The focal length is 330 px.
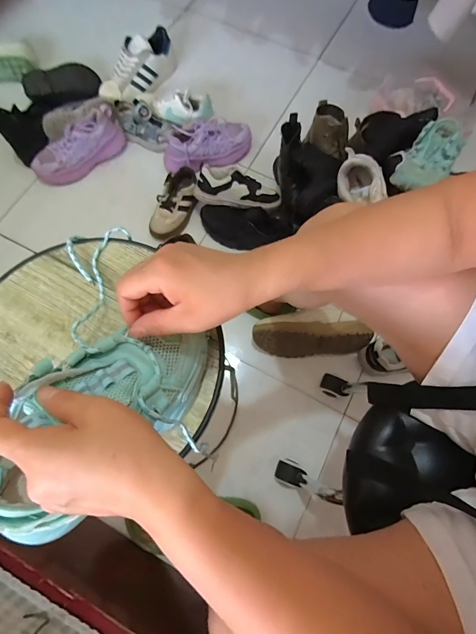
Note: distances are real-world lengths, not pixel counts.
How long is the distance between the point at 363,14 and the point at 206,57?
54.0 cm

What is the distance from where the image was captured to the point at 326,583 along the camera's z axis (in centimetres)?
22.1

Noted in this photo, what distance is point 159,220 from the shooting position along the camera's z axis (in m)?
0.840

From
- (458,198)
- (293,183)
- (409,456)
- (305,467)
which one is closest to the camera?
(458,198)

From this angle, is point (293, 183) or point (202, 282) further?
point (293, 183)

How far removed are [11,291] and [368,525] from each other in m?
0.524

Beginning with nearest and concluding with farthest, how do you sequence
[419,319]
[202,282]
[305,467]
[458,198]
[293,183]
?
[202,282], [458,198], [419,319], [305,467], [293,183]

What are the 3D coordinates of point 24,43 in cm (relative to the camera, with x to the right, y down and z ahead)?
(-62.6, -80.1, 97.2)

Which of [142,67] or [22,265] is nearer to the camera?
[22,265]

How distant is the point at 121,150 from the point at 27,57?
43.2 cm

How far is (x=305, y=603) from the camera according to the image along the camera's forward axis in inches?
8.01

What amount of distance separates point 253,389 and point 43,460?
0.590 m

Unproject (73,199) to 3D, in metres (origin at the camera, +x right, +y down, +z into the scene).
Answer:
(-0.436, -0.311, 0.876)

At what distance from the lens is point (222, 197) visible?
822mm

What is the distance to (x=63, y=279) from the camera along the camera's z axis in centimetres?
38.4

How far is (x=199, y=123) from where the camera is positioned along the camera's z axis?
89.3 cm

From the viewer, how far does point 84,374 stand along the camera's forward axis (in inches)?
10.68

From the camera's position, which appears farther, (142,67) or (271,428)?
(142,67)

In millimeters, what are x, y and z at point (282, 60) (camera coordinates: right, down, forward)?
(151, -860, 1112)

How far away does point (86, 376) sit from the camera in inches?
10.62

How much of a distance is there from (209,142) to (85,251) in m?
0.647

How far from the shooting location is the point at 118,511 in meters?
0.216

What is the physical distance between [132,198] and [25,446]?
80.4 cm
